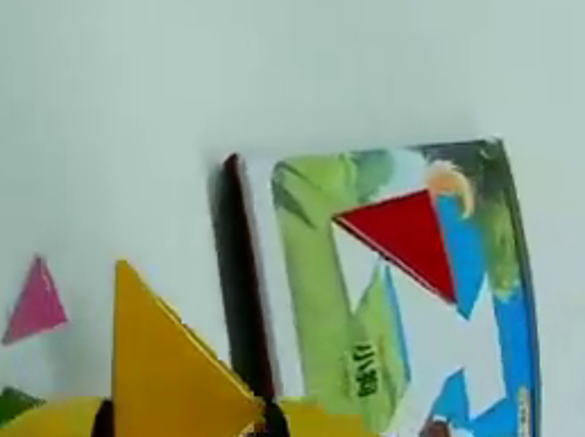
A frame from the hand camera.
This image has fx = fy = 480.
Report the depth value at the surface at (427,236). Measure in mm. roughly 234 millimeters
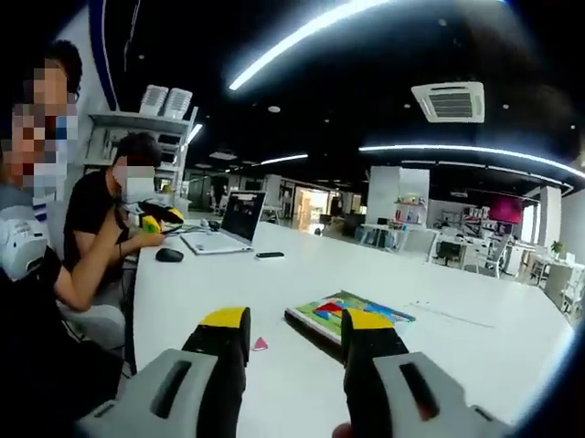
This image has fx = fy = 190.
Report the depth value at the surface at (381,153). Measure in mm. roughly 4459 millimeters
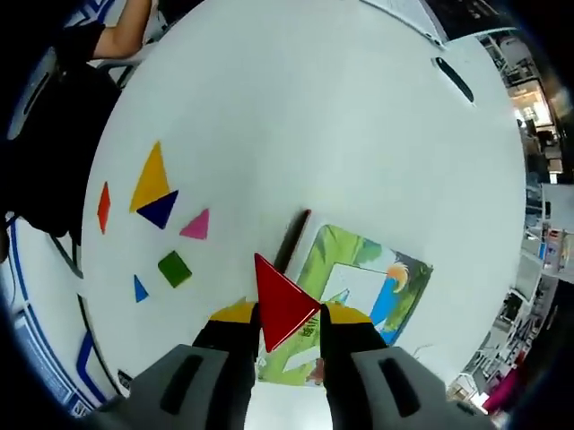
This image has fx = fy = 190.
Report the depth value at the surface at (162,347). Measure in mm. roughly 166 millimeters
